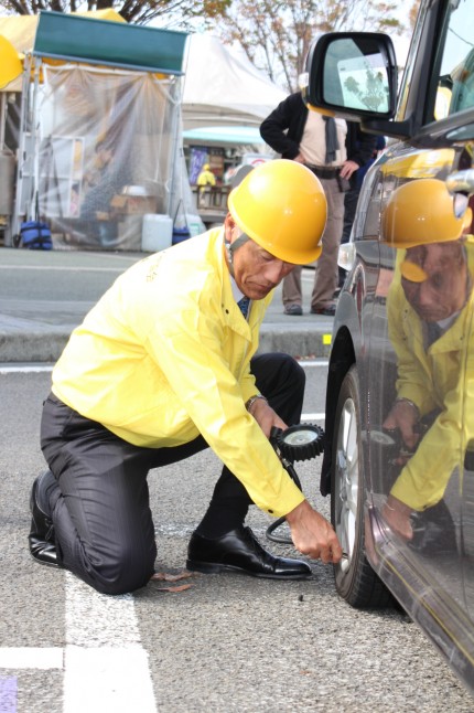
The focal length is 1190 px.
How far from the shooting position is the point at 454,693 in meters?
2.94

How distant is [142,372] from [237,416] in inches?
18.7

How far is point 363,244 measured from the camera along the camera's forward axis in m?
3.45

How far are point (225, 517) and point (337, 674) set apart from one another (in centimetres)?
101

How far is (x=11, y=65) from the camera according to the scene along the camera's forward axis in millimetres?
9445

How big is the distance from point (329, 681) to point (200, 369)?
892 millimetres

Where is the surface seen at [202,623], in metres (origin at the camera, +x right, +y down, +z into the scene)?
(-0.10, 0.76, 3.41)

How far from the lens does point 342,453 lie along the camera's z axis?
368 centimetres

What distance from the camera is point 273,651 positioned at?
10.5 feet

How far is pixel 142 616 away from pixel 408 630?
0.76m

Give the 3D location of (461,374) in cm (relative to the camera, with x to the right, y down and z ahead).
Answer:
(42, 3, 221)

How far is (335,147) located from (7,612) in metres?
6.30

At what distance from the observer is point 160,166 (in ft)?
56.5

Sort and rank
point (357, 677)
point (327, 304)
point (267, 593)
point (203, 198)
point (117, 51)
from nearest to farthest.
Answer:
point (357, 677), point (267, 593), point (327, 304), point (117, 51), point (203, 198)

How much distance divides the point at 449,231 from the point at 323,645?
4.54ft

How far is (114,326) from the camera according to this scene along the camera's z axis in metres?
3.65

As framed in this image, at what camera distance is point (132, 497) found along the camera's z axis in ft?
12.2

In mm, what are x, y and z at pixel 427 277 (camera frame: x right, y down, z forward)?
(403, -167, 2531)

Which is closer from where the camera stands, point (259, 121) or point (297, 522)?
point (297, 522)

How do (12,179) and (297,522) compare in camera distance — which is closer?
(297,522)

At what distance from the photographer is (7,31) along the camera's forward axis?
1688cm

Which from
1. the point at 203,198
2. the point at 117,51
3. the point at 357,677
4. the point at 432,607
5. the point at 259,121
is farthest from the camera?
the point at 203,198
